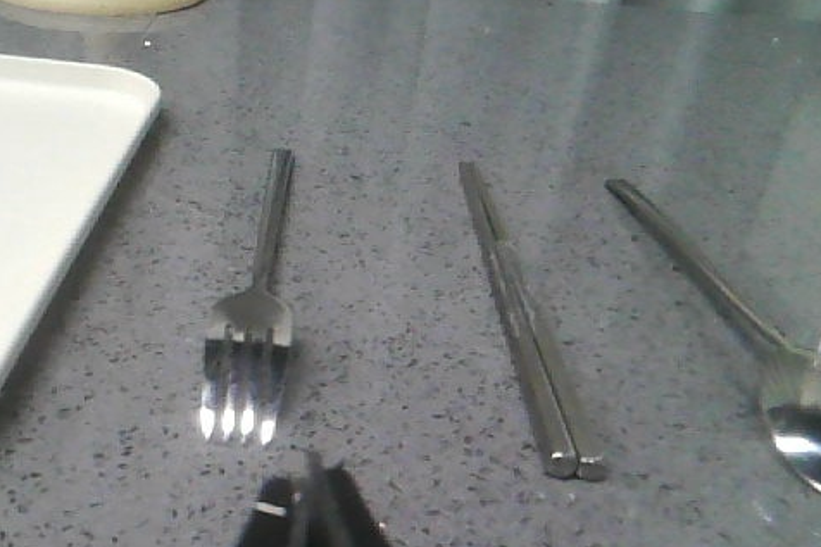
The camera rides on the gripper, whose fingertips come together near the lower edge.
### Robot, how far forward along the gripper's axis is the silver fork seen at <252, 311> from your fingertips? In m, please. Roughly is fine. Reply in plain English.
The silver fork seen at <252, 311> lies ahead of the gripper tips, along the gripper axis, by 0.12 metres.

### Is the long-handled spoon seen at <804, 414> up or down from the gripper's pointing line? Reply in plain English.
In the gripper frame, the vertical direction toward the long-handled spoon seen at <804, 414> is down.

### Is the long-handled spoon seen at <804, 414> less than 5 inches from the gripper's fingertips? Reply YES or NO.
NO

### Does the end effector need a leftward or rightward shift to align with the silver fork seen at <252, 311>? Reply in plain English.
The lateral correction needed for the silver fork seen at <252, 311> is to the left.

